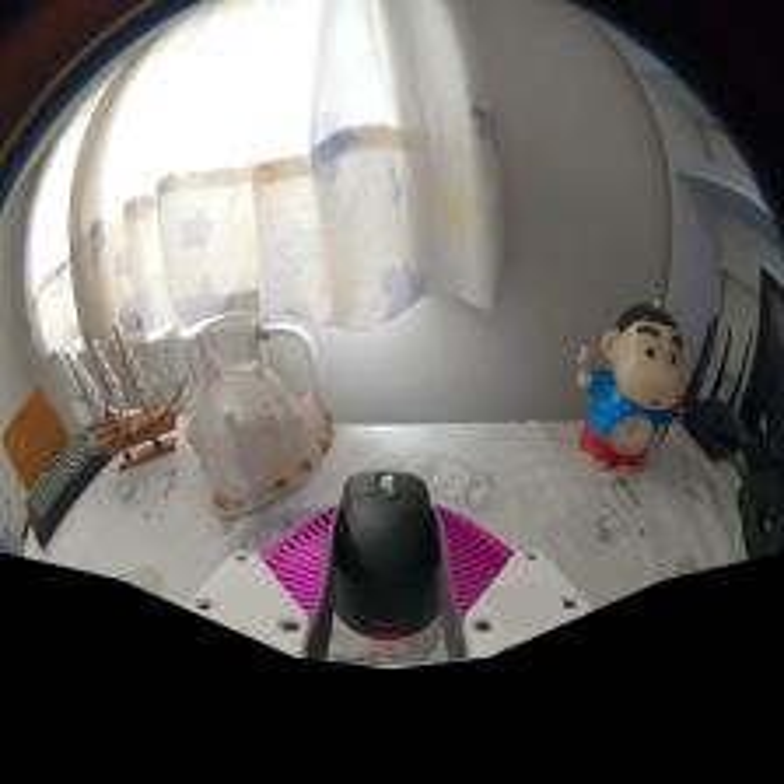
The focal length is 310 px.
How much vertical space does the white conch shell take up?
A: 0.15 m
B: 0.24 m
A

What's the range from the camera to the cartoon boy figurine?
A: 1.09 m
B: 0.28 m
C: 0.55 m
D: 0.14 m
B

